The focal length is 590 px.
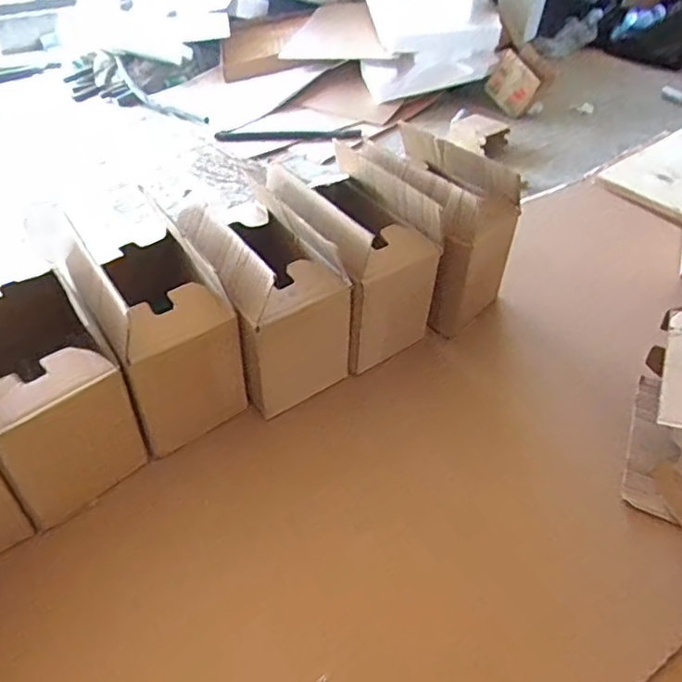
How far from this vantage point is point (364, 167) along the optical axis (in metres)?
0.81

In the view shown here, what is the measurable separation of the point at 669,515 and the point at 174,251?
0.66 meters

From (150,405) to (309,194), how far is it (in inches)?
12.48

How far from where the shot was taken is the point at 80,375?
573 millimetres

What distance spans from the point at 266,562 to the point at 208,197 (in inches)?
87.29

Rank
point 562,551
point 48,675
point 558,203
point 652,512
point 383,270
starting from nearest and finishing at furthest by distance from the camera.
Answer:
point 48,675 < point 652,512 < point 562,551 < point 383,270 < point 558,203

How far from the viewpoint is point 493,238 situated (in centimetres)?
85.9

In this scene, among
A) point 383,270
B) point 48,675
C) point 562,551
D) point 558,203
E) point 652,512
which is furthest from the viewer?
point 558,203

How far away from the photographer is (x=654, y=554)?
0.67 metres

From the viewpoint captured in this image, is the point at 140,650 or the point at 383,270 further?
the point at 383,270

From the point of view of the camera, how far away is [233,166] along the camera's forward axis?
8.634 feet

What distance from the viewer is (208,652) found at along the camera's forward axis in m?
0.67

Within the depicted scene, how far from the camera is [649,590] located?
678 mm

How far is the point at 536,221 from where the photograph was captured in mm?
1461

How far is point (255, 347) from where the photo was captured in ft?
2.17

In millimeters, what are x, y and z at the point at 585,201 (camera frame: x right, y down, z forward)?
(552, -315, 1324)

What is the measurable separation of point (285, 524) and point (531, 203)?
107.5 centimetres

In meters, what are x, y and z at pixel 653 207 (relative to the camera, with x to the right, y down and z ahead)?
(0.625, -0.267, 1.170)

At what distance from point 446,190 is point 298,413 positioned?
1.128ft

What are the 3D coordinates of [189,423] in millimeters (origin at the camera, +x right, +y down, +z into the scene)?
(-183, 100, 707)

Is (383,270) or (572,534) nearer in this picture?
(572,534)

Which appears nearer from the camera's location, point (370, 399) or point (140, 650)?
point (140, 650)

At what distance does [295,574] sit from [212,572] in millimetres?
105
